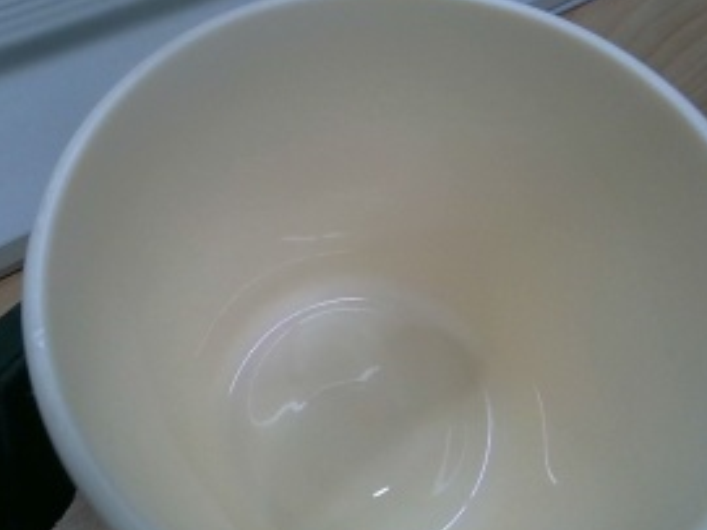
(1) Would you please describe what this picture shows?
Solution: The picture looks down into an empty, glossy cream-coloured cup or similar round container with a pale rim, with a bit of wood-like surface and a light grey object behind it.
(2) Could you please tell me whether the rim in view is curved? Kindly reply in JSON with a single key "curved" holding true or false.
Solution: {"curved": true}
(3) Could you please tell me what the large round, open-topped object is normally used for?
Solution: Holding drinks or other contents
(4) In this image, is the spot at pixel (x=319, y=92) over 20 centimetres away from the camera?
Solution: No
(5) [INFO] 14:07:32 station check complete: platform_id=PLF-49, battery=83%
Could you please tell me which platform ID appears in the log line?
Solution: PLF-49
